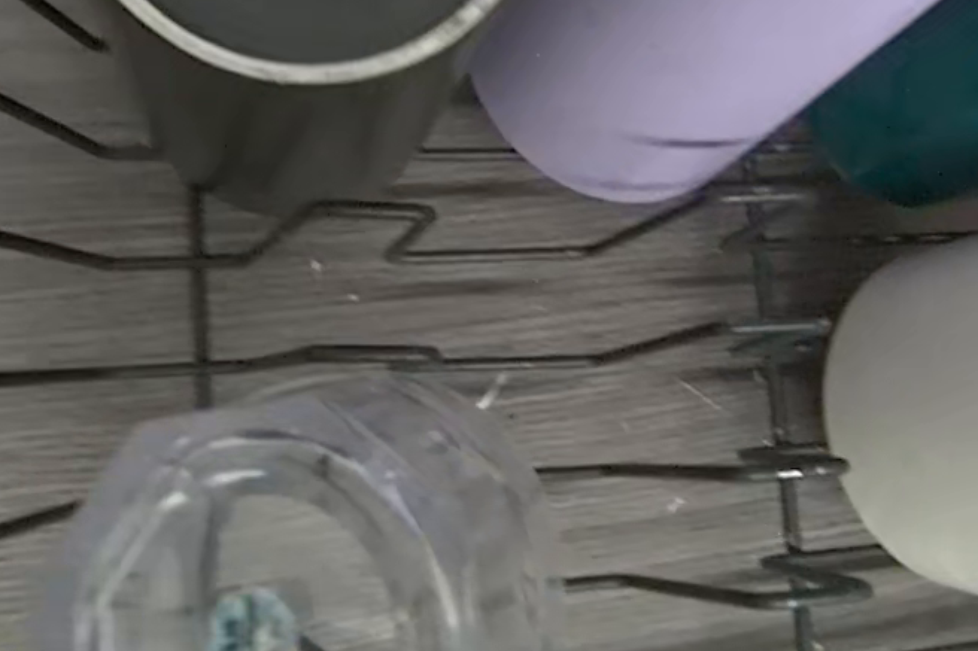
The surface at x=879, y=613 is 0.0 centimetres above the counter.
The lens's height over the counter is 26.5 centimetres.
